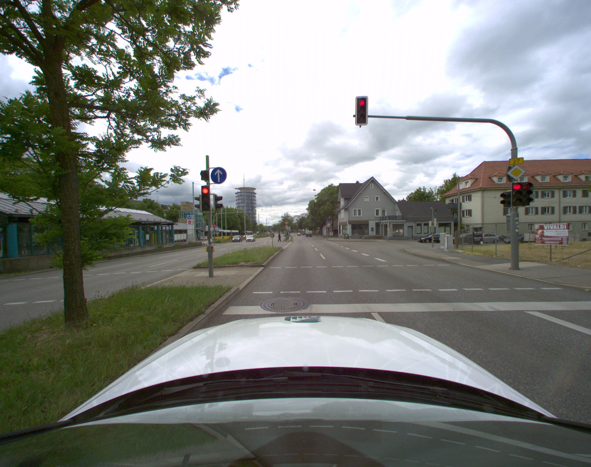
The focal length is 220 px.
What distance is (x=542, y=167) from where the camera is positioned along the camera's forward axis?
4243 centimetres

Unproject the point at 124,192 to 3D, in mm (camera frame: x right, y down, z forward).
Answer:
(-3123, -701, 3938)

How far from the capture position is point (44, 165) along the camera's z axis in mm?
3122

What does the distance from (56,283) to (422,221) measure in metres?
44.1

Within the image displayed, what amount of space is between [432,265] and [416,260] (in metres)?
1.89

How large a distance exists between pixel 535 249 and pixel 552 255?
9.22ft

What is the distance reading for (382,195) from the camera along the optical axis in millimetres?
43603

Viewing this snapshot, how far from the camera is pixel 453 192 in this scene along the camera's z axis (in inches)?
1816

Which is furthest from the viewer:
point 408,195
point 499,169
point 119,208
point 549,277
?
point 408,195

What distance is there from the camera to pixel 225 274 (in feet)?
26.6

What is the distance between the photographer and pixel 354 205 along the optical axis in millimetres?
43605

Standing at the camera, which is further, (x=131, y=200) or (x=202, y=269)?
(x=202, y=269)

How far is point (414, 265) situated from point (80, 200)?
428 inches

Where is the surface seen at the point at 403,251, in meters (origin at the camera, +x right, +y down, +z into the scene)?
(8.04, 1.48, 17.16)

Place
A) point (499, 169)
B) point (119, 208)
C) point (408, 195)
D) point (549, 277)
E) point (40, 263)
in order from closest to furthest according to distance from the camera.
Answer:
point (119, 208)
point (549, 277)
point (40, 263)
point (499, 169)
point (408, 195)

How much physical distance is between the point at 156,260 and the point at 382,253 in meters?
15.6

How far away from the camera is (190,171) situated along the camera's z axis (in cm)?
383

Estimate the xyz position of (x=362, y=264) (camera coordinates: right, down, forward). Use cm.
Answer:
(302, 152, 1055)

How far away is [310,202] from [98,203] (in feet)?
195

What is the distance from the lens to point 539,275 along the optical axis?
719 centimetres

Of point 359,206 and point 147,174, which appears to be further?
point 359,206

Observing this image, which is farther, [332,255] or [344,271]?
[332,255]

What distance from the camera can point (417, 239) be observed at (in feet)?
130
